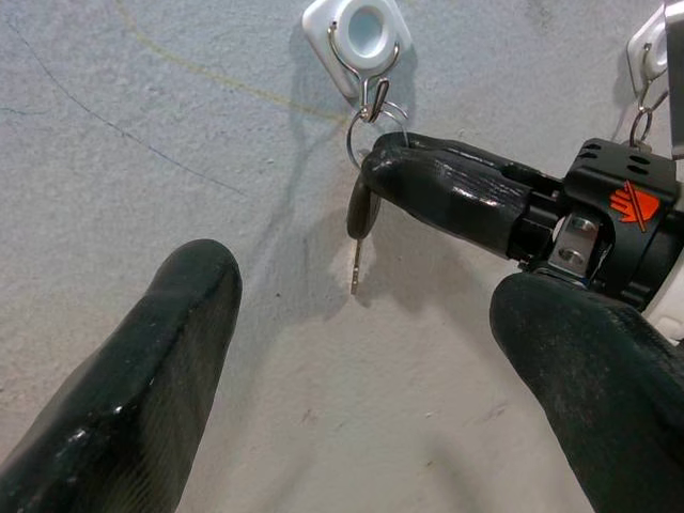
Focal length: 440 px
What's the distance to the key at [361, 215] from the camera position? 8.1 inches
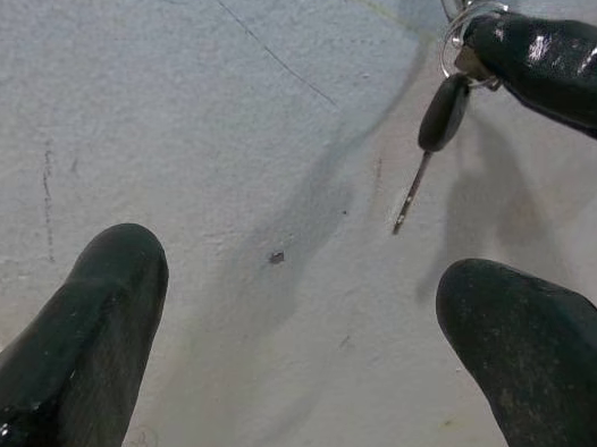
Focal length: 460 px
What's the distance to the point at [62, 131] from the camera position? 7.1 inches
